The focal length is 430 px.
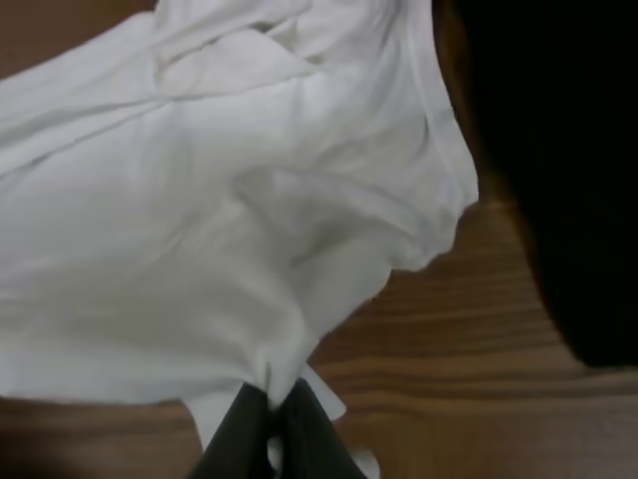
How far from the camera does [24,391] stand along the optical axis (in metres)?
0.359

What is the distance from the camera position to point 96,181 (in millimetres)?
359

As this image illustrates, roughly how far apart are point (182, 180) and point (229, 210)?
0.051 meters

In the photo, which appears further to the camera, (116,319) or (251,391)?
(116,319)

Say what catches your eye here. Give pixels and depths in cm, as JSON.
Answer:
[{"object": "white cloth", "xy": [168, 228], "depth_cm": 34.6}]

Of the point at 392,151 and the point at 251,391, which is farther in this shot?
the point at 392,151

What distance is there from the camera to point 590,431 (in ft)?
1.015

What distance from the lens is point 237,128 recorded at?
0.343 metres

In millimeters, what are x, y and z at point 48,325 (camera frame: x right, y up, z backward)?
(-233, -74, -352)

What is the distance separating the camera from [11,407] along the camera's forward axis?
36.6 centimetres

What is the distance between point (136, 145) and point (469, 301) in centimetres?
29.6

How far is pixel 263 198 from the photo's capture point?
1.075 feet

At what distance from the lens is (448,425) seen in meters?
0.322

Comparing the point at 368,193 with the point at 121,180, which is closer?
the point at 368,193

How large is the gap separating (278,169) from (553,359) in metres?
0.240

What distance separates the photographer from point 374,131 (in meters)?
0.329

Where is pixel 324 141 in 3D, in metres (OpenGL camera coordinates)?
(0.004, 0.075, -0.332)

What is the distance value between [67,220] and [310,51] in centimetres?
25.2
